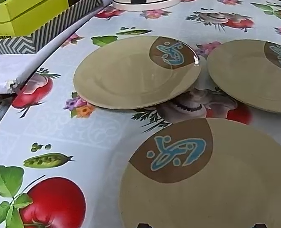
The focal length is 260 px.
- distance camera the round worktop located at (100,119)
(a) 26.7 cm (b) 12.1 cm
- (a)
- What distance separates the point at (107,107) from the camera?
(a) 25.5 cm (b) 15.9 cm
- (a)
- which is deeper the point at (250,2) or the point at (192,121)
(a) the point at (250,2) (b) the point at (192,121)
- (a)
